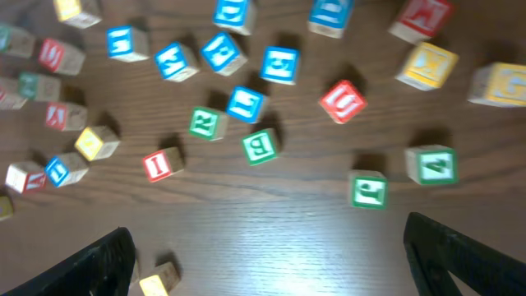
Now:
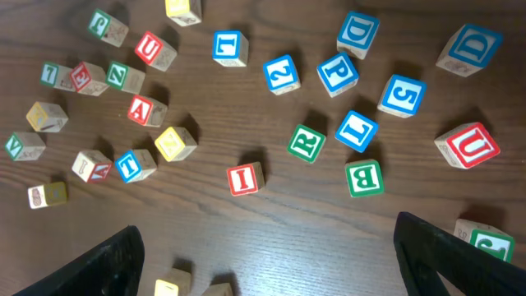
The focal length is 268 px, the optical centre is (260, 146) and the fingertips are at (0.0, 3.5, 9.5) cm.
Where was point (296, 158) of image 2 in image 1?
[200, 138]
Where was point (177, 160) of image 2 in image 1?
[102, 158]
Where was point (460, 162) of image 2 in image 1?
[336, 118]
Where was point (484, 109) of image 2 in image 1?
[357, 66]
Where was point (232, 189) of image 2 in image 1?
[149, 176]
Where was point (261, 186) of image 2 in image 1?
[179, 168]
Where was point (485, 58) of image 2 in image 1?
[344, 19]
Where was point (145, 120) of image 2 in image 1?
[62, 125]
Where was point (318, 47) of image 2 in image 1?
[208, 30]
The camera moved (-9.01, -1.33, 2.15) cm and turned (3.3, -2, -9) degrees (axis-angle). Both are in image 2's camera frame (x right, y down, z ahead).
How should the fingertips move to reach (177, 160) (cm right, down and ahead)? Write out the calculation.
In image 1: (102, 158)
Lens distortion: small
Without the rotation = (102, 158) rotated by (-3.3, 2, 9) degrees = (113, 149)
Parallax in x = 113 - 177 = -64 px
Pixels from centre = 113 - 260 = -147 px
Depth = (focal length * move right - pixels from centre * move ahead) / parallax = (268 * (-9.01) - (-147) * 2.15) / (-64) = (-2414.68 - (-316.05)) / (-64) = -2098.63 / (-64) = 32.8 cm
Right of the camera = (x - centre x) * depth / focal length = (177 - 260) * 32.8 / 268 = -10.2 cm
Down from the camera = (y - centre y) * depth / focal length = (160 - 146) * 32.8 / 268 = 1.7 cm
From the fingertips = (right, down, depth) - fingertips = (-10.2, 1.7, 32.8) - (0.0, 3.5, 9.5) = (-10.2, -1.8, 23.3) cm
Between the fingers? no
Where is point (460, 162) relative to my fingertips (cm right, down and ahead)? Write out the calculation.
In image 1: (336, 118)
Lens distortion: small
Without the rotation = (336, 118) rotated by (-3.3, 2, 9) degrees = (348, 146)
Parallax in x = 348 - 460 = -112 px
Pixels from centre = 348 - 260 = 88 px
Depth = (focal length * move right - pixels from centre * move ahead) / parallax = (268 * (-9.01) - 88 * 2.15) / (-112) = (-2414.68 - 189.2) / (-112) = -2603.88 / (-112) = 23.2 cm
Right of the camera: about 17.6 cm
Down from the camera: about 1.4 cm
From the fingertips = (right, down, depth) - fingertips = (17.6, 1.4, 23.2) - (0.0, 3.5, 9.5) = (17.6, -2.1, 13.7) cm
Between the fingers? no
